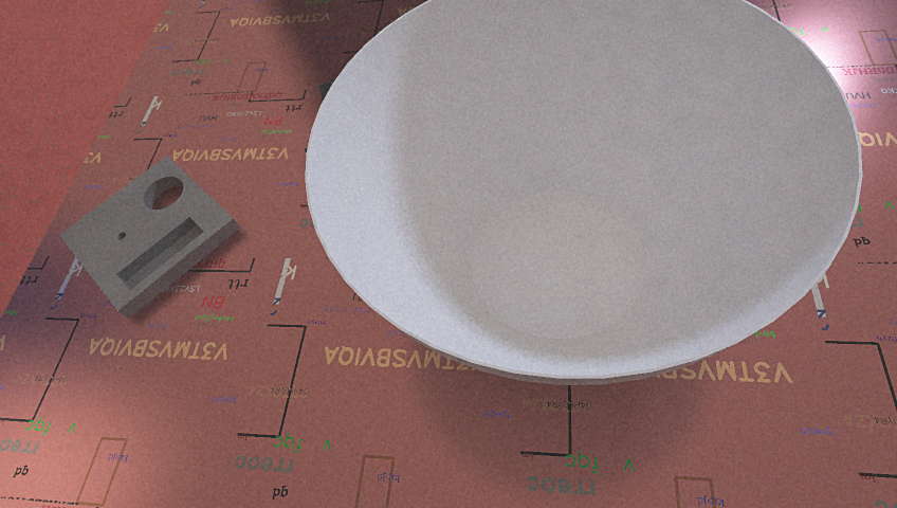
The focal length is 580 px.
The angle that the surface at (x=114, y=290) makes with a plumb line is 90 deg.
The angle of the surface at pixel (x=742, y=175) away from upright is 30 deg.
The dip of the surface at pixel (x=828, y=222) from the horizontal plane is 77 deg.
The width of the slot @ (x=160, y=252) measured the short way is 20 millimetres.
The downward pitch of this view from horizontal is 58 deg.
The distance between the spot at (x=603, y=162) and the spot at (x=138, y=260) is 332 millimetres.
